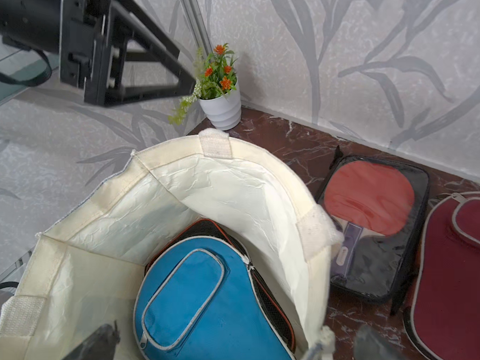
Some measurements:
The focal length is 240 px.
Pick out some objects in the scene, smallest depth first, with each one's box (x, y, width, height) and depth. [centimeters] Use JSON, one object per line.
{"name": "red table tennis paddle", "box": [324, 161, 90, 116], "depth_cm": 45.8}
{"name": "white flower pot", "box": [199, 82, 42, 49], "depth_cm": 68.0}

